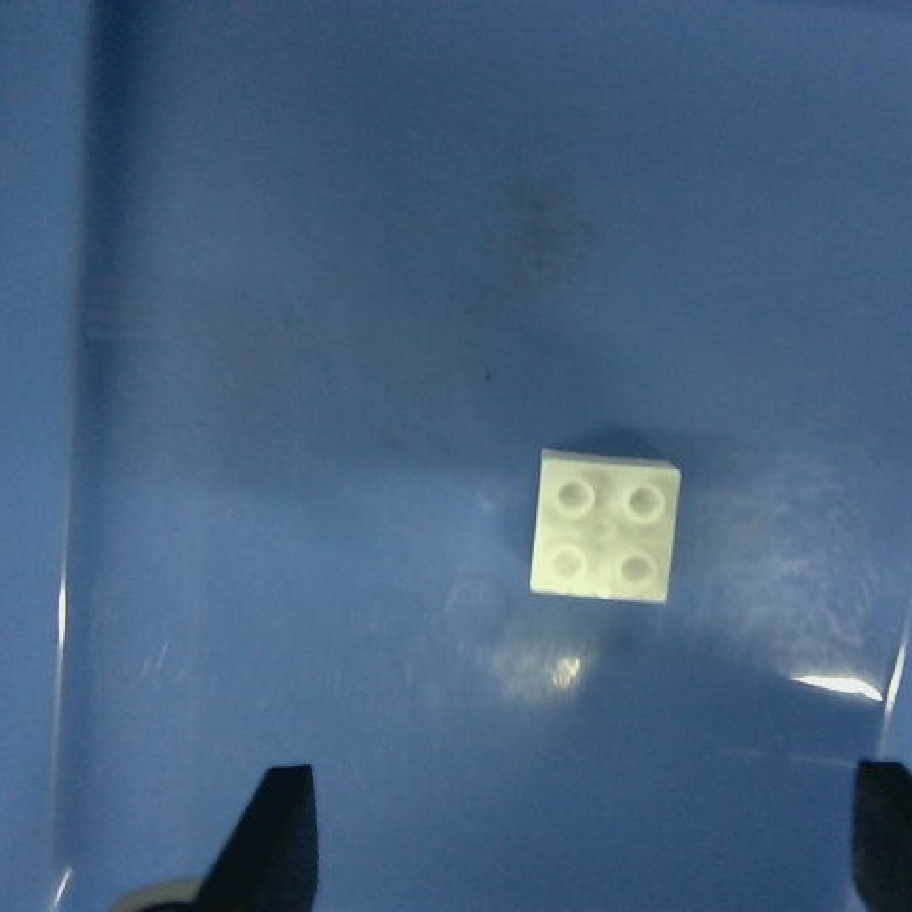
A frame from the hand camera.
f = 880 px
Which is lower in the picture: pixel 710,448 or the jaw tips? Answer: the jaw tips
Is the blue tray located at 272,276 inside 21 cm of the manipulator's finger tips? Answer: yes
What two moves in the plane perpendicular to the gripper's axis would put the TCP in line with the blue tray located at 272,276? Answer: 7.2 cm to the left, 9.6 cm up
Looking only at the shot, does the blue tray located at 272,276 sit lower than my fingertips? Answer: no
